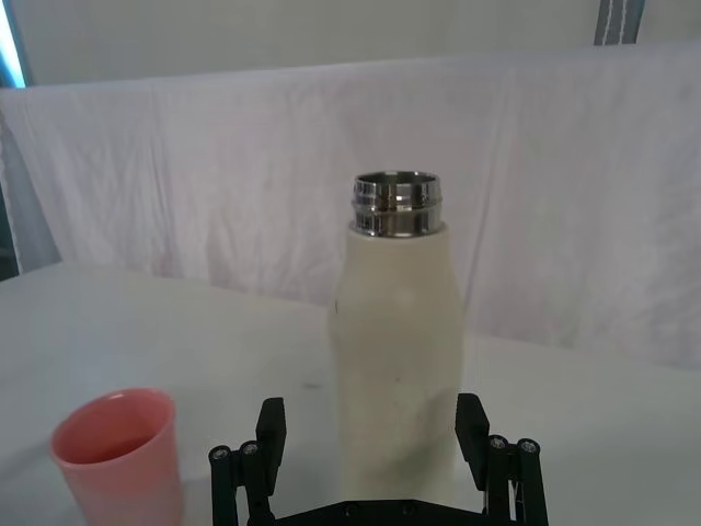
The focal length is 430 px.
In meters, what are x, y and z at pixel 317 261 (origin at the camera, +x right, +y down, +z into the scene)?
(-0.055, -0.013, 0.649)

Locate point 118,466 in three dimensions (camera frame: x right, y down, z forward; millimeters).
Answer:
(-126, 105, 229)

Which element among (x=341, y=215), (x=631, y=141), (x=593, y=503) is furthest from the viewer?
(x=341, y=215)

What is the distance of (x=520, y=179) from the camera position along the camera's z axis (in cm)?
49.1

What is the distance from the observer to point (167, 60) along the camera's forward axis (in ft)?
3.04

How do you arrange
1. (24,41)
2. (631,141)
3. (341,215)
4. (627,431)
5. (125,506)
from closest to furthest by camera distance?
(125,506)
(627,431)
(631,141)
(341,215)
(24,41)

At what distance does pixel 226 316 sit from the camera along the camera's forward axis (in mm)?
574

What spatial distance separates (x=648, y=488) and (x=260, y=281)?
1.838 ft

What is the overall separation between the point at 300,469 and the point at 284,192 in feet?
1.35

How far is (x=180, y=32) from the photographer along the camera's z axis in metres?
0.89

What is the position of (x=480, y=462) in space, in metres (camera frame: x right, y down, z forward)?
(0.043, 0.066, 0.146)

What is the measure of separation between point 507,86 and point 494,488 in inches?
17.49

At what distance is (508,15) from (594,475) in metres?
0.64

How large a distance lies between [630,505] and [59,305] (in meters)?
0.71

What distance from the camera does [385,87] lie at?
0.52m

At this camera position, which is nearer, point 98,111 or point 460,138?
point 460,138

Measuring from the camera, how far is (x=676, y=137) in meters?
0.42

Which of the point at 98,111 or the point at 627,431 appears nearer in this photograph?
the point at 627,431

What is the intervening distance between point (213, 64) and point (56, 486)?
81.2 centimetres

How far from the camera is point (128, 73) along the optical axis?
98.7 centimetres

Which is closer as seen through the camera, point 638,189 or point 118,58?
point 638,189

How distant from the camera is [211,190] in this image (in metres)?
0.69

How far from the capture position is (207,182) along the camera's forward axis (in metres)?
0.69
